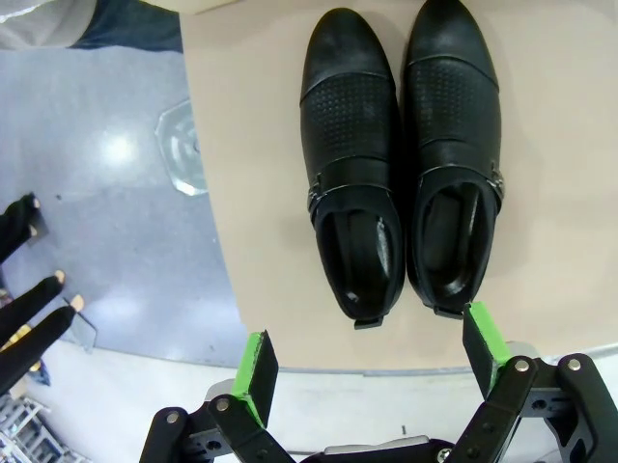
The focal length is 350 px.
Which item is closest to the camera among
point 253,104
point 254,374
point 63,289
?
point 254,374

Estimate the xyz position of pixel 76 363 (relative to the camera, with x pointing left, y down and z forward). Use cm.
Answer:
(179.3, 96.8, 215.0)

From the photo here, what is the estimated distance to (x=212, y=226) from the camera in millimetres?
1425

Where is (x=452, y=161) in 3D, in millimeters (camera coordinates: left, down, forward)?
(-99, -53, 228)

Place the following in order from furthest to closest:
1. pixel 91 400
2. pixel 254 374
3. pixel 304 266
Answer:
1. pixel 91 400
2. pixel 304 266
3. pixel 254 374

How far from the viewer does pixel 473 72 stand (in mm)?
243

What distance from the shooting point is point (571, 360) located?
0.081 metres

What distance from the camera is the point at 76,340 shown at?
2.014 metres

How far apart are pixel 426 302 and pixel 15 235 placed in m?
2.246

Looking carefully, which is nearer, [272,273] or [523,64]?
[523,64]

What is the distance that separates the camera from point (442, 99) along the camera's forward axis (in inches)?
9.56

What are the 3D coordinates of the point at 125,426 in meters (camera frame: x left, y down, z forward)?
(1.536, 1.574, 2.323)

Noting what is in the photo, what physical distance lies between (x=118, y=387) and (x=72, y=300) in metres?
0.740

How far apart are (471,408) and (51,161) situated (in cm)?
259.2

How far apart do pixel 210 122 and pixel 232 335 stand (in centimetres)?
144.5

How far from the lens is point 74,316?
1.831 metres

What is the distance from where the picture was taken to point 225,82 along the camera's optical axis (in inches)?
12.92

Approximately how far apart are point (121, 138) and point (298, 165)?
1372 millimetres

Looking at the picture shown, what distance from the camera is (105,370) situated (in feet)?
6.763

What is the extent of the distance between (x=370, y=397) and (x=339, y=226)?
1604mm

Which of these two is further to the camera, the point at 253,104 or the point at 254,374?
the point at 253,104

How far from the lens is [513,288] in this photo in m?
0.344

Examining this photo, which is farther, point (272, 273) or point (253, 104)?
point (272, 273)
